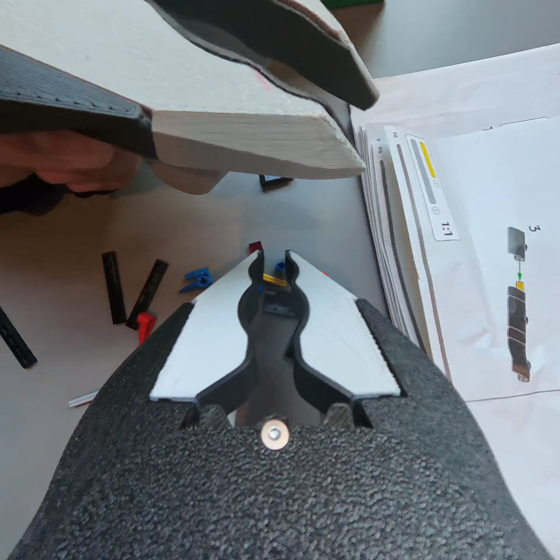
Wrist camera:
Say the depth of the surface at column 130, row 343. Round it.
Approximately 16 centimeters.
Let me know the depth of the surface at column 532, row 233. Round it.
About 13 centimeters from the camera.
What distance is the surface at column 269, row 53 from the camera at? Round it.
The camera is 8 centimeters from the surface at column 269, row 53.
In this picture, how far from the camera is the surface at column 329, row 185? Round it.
16 centimeters, roughly.
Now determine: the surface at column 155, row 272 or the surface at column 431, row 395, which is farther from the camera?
I think the surface at column 155, row 272.
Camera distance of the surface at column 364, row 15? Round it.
16 centimeters from the camera.
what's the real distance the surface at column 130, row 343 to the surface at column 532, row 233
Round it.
It comes to 24 centimeters.
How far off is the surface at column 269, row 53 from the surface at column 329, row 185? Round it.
Straight line: 9 centimeters.
